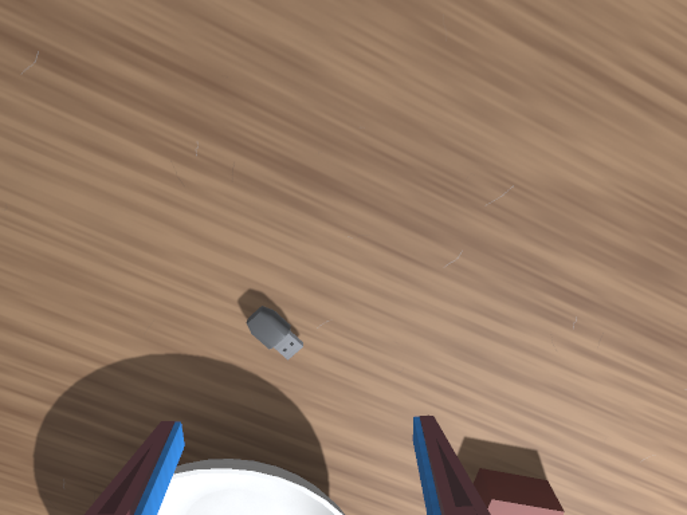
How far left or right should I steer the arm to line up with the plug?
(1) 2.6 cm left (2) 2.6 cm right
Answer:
1
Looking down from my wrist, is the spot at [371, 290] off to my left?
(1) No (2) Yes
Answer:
1
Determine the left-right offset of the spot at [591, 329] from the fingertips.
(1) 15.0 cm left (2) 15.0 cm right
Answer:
2
